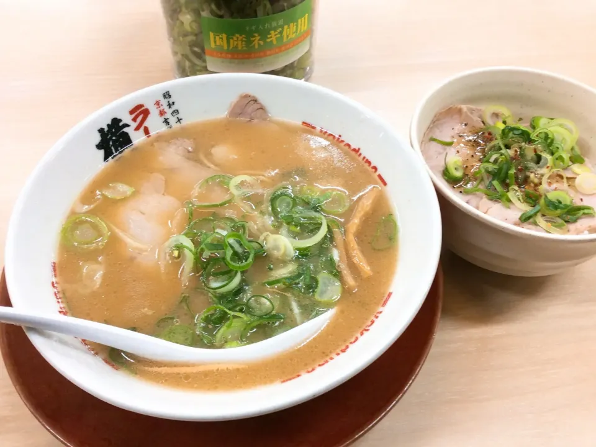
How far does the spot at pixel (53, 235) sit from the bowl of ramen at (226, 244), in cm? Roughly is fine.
Approx. 9 cm
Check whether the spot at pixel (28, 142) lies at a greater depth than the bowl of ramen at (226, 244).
Yes
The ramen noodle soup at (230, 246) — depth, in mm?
Approx. 341 mm
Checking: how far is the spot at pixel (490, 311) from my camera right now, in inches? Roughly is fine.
Approx. 15 in
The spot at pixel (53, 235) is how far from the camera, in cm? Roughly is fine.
Approx. 35 cm
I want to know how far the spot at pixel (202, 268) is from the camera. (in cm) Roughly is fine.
Approx. 35 cm
